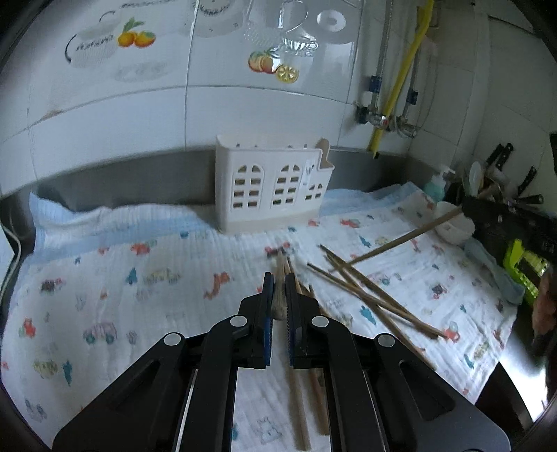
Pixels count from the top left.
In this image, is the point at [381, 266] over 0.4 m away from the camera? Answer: no
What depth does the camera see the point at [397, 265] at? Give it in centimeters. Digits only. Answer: 32.4
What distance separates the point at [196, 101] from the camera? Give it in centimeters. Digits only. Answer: 28.8
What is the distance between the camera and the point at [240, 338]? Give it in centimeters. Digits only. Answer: 7.4
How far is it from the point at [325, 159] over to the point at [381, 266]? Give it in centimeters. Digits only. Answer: 21.0
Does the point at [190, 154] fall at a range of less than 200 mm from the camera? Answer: no
